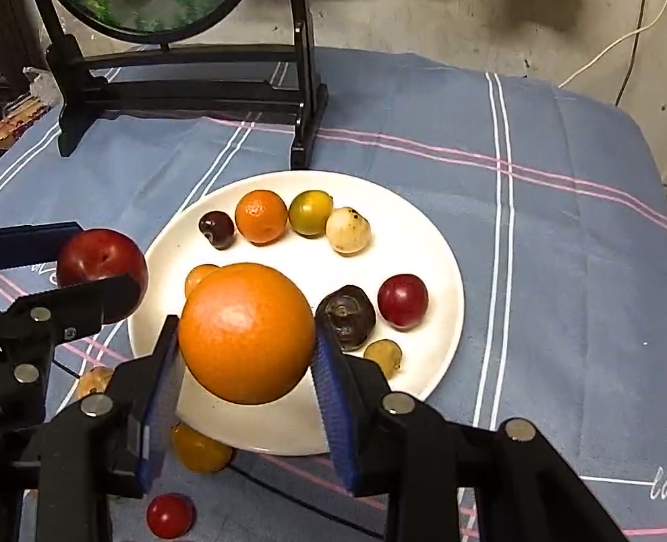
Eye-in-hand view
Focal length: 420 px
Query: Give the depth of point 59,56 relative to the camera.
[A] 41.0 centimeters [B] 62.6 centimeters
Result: A
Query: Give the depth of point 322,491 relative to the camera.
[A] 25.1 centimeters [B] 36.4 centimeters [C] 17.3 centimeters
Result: A
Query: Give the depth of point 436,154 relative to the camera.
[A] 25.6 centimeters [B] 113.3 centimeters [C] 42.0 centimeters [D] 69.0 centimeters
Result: C
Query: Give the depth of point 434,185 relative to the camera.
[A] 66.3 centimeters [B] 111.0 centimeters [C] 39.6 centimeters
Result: C
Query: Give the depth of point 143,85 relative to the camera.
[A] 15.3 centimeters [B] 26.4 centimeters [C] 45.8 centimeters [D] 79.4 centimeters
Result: C
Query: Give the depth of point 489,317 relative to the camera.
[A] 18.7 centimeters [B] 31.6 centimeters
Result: B
